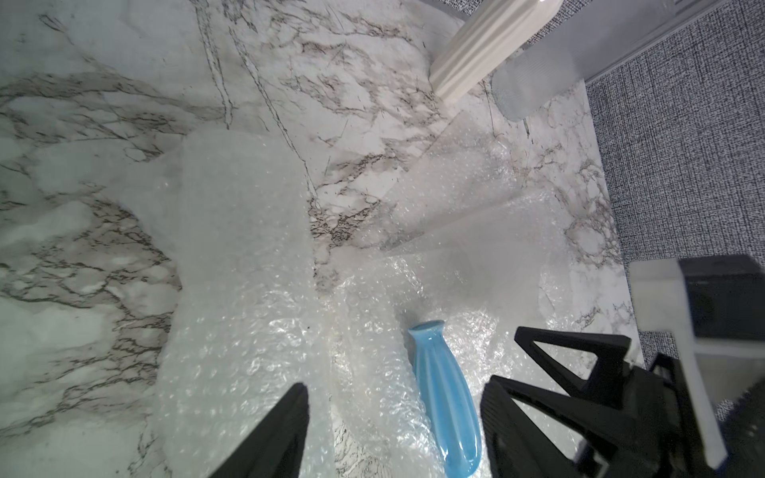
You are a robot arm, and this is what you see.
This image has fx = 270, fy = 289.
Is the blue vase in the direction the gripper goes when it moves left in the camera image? no
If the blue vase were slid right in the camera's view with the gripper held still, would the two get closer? no
